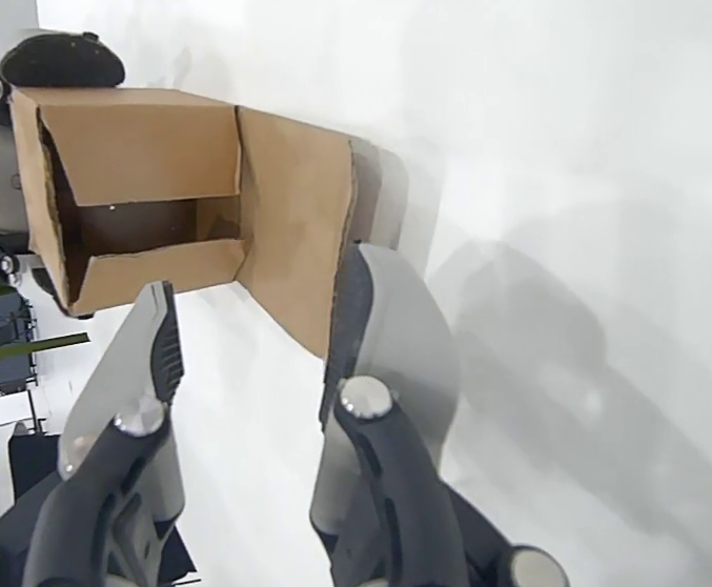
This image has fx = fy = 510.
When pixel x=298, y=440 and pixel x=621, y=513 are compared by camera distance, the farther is pixel x=298, y=440.
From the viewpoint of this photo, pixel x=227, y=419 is 28 cm away.
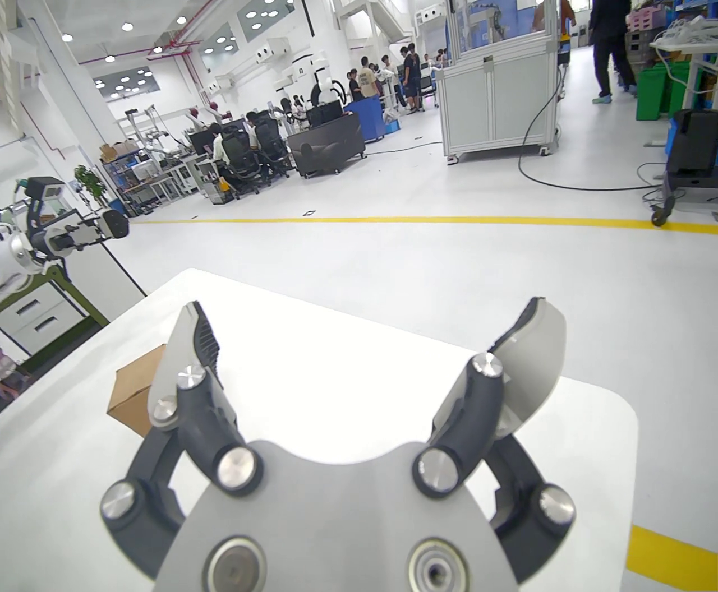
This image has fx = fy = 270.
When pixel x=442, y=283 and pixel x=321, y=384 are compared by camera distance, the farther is pixel x=442, y=283.
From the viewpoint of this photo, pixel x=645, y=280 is 102 cm away.
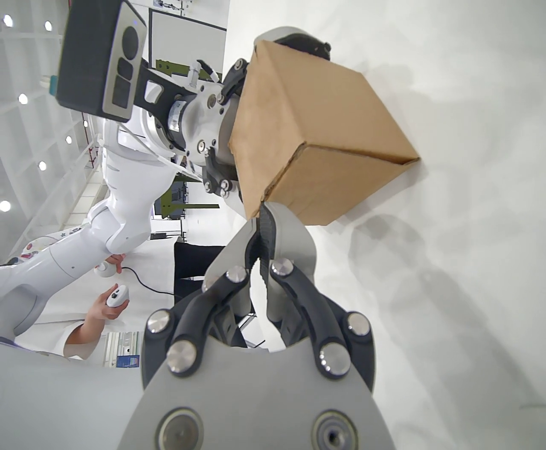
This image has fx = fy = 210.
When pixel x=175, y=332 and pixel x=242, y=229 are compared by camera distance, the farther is pixel x=242, y=229.
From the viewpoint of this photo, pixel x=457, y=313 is 10 cm away.
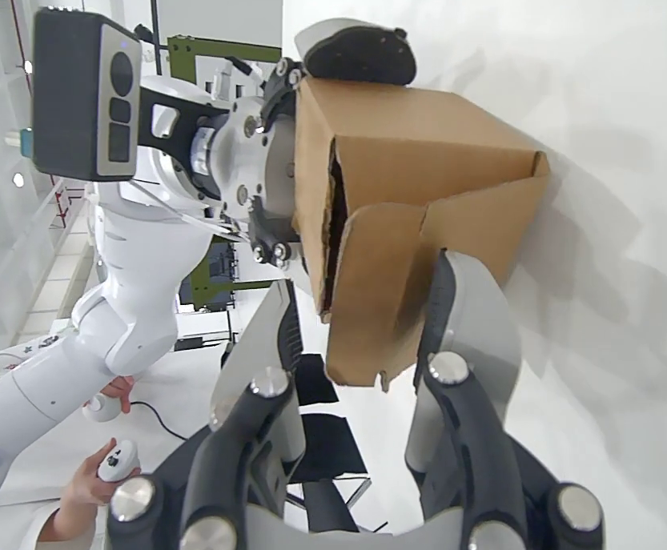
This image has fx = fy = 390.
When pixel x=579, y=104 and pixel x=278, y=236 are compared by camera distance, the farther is pixel x=278, y=236.
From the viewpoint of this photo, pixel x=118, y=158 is 19 cm away.
